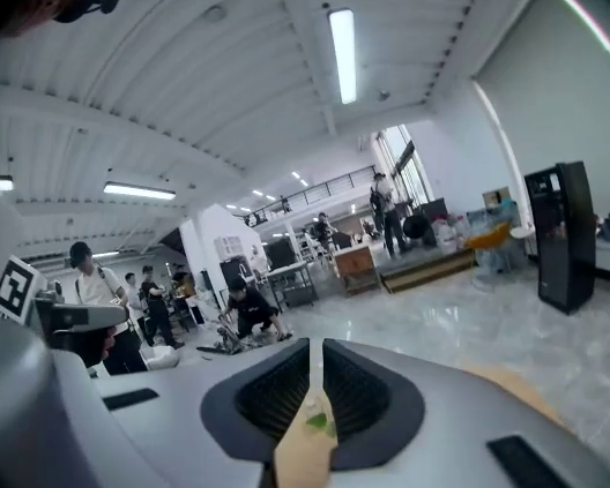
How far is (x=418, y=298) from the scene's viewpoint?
6.222ft

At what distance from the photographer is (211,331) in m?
3.266

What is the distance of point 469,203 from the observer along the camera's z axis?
2370 millimetres

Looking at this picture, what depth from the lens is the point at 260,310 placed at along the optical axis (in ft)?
7.124

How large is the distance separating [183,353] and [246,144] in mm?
3768

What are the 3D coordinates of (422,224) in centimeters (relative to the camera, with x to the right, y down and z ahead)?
(233.9, -42.1, 305.5)

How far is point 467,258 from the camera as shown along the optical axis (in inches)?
82.14

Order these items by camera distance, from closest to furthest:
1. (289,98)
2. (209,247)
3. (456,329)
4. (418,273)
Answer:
1. (456,329)
2. (289,98)
3. (418,273)
4. (209,247)

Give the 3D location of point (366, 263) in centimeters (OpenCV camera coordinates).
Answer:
(99.6, 31.2, 268.2)

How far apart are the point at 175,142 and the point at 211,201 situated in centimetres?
193.5

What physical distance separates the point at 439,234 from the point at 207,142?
4.048 meters

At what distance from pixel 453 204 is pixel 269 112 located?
378.5cm

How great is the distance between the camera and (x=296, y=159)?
10.514 ft

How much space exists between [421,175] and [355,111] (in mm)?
3172

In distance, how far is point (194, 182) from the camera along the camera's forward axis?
10.352ft

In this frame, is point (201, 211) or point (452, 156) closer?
point (452, 156)

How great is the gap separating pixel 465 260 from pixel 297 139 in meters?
3.527

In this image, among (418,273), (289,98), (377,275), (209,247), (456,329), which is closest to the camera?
(456,329)

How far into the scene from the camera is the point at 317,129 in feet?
9.308

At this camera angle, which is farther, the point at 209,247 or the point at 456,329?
the point at 209,247

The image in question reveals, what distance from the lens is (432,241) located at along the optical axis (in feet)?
9.886

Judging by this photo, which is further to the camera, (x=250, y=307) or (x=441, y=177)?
(x=441, y=177)

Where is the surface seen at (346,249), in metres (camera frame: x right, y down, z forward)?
(0.690, 0.093, 2.870)
